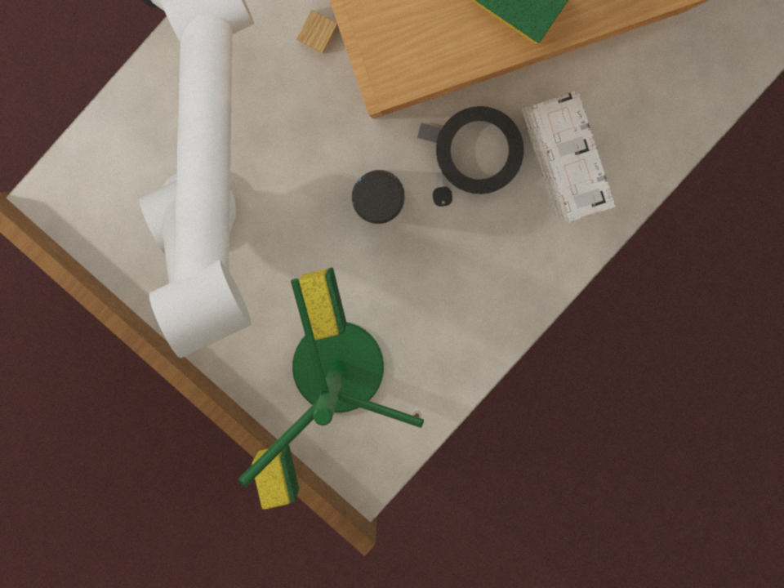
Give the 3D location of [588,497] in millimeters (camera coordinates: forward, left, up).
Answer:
(3283, -336, -349)

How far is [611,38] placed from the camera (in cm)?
249.1

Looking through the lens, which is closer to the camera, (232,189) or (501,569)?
(232,189)

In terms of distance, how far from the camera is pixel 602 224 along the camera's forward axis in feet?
8.235

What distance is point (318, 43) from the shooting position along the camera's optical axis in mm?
2470

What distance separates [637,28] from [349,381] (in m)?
0.593

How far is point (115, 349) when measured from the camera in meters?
3.270

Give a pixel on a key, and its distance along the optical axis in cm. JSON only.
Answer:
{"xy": [442, 193], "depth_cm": 250.5}

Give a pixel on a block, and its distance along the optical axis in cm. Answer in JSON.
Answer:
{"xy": [317, 31], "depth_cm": 246.9}

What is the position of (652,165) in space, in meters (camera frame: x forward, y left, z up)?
(2.503, -0.339, 0.168)

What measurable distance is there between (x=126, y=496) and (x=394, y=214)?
3.645 ft

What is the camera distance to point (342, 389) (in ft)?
8.253

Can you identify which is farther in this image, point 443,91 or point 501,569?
point 501,569

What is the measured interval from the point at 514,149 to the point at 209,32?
0.466m

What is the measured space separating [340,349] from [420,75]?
0.479 metres

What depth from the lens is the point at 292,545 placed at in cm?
329.3

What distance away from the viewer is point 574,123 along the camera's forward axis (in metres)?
2.281

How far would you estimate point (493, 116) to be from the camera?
2476mm
